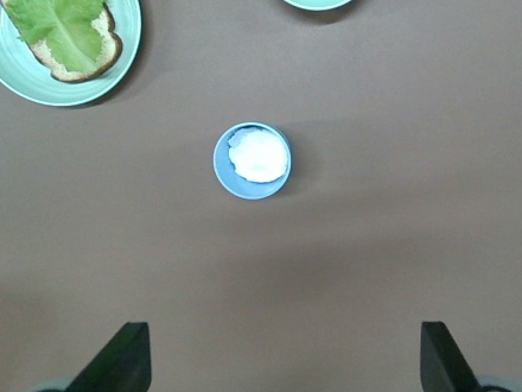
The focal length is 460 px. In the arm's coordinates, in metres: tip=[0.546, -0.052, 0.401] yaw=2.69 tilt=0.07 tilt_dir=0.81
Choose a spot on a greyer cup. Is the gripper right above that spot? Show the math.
Greyer cup: at (254, 158)
Spot straight below the gripper: (314, 156)
Offset right in the image ≈ -0.068 m
Offset up in the image ≈ 0.006 m
Image right, in the arm's axes = (cos(yaw), sin(yaw)) = (cos(2.69), sin(2.69)) = (-0.900, 0.436)
Image up, in the arm's axes = (-sin(yaw), cos(yaw)) = (-0.436, -0.900)
Move = offset right * image right + offset up * image up = -0.068 * (-0.900, 0.436) + 0.006 * (-0.436, -0.900) = (0.059, -0.035) m
Target = tip + move = (0.546, -0.052) + (0.059, -0.035) = (0.605, -0.087) m
Distance to move = sqrt(0.059^2 + (-0.035)^2) = 0.069 m
Lined up (within 0.02 m)? 0.069 >= 0.02, so no
